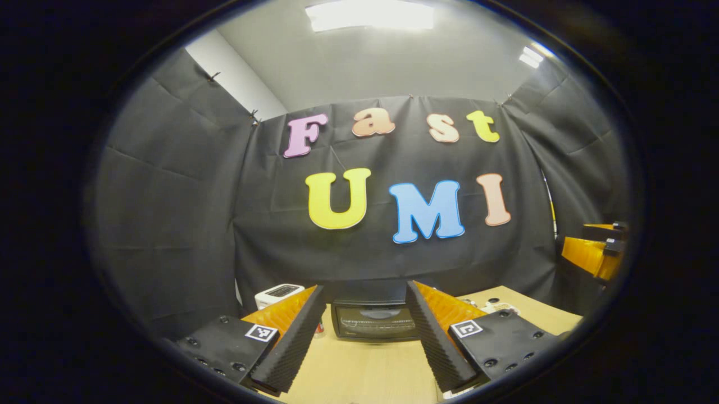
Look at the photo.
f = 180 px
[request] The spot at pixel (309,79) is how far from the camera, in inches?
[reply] The depth is 69.7in.
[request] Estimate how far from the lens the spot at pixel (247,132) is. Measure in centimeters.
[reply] Roughly 108.8cm from the viewpoint.
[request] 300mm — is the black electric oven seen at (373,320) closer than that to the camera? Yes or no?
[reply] no
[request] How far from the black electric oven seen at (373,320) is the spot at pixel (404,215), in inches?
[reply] ~21.9in
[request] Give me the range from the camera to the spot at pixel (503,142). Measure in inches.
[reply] 34.0in from the camera.
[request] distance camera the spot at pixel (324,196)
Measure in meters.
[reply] It's about 0.919m away.
